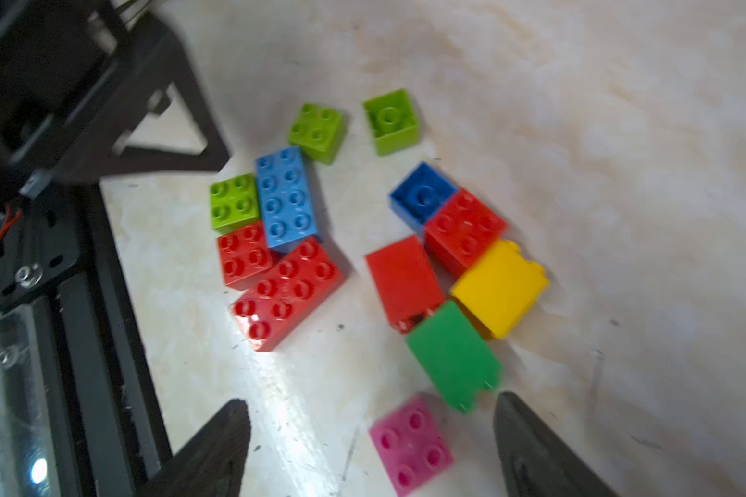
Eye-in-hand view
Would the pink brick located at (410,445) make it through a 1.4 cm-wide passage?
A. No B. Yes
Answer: A
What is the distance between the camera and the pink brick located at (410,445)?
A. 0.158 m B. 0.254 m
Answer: A
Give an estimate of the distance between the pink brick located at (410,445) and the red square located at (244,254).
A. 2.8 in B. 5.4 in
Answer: B
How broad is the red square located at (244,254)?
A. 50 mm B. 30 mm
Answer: B
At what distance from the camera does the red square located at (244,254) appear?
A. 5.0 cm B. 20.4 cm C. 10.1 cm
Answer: B
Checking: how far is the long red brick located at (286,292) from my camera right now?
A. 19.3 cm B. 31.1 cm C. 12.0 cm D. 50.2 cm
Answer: A
